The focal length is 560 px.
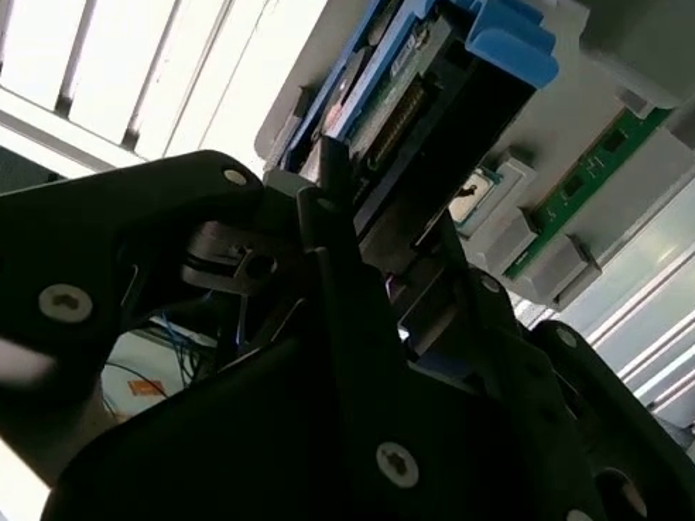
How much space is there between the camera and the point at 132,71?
11.38 inches

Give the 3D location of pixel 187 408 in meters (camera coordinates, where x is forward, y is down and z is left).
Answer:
(0.068, 0.018, 0.020)

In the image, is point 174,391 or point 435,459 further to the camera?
point 174,391

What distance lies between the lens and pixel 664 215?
0.321 metres

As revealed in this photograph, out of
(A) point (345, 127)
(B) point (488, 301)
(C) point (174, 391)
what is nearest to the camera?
(B) point (488, 301)

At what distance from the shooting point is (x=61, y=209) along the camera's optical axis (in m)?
0.081

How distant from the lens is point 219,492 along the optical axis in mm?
62

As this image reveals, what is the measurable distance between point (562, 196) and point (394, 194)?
20.2cm

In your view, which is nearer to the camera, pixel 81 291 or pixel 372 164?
pixel 81 291

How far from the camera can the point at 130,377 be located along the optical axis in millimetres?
1399

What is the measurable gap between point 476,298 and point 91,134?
0.272 m

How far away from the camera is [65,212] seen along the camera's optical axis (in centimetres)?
8.1

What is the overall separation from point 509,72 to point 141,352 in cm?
136.9

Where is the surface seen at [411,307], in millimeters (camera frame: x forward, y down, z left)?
(132, 11, -15)

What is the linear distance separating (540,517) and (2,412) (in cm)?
6.5

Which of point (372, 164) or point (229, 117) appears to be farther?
point (229, 117)

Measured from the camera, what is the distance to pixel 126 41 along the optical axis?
0.280 m

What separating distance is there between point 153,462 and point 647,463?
83mm

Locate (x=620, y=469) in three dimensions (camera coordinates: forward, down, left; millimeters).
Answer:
(99, 36, -47)

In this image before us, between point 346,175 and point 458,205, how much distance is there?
18.1 cm

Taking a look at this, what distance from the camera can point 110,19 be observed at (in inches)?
10.78

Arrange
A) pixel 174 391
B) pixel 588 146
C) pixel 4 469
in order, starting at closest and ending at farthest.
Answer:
pixel 4 469
pixel 588 146
pixel 174 391

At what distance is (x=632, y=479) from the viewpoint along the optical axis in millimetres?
98
